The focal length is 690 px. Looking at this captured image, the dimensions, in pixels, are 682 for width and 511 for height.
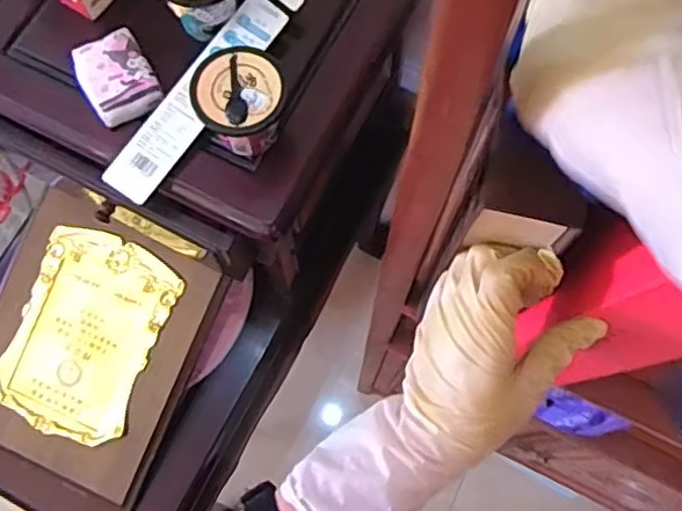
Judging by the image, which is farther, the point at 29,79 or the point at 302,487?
the point at 29,79

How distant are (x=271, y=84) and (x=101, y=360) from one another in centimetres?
38.0

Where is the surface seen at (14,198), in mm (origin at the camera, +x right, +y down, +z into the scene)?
(-489, -85, 1028)

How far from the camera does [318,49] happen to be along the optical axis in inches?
24.19

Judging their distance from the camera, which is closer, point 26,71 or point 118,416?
point 26,71

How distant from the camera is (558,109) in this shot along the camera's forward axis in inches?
9.95

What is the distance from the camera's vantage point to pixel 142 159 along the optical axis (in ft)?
1.852

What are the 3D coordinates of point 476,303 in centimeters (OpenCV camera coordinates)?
(7.0, 2.5, 36.0)

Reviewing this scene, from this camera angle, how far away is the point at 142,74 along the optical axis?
1.883 ft

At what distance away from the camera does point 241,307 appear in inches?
31.07

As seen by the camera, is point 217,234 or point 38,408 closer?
point 217,234

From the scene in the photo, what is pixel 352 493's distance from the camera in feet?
1.226

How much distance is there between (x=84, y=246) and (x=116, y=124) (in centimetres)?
20.1

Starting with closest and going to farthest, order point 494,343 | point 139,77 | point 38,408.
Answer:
1. point 494,343
2. point 139,77
3. point 38,408

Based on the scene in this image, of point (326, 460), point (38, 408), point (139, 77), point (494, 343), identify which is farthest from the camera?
point (38, 408)

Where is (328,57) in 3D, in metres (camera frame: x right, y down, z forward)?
(-0.011, -0.175, 0.613)

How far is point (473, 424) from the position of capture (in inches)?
14.40

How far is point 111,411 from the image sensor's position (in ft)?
2.367

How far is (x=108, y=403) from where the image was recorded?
0.724m

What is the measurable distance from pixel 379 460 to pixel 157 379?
1.337ft

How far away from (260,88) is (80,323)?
367 mm

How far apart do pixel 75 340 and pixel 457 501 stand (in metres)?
0.775

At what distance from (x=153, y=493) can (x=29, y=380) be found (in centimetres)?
18.0
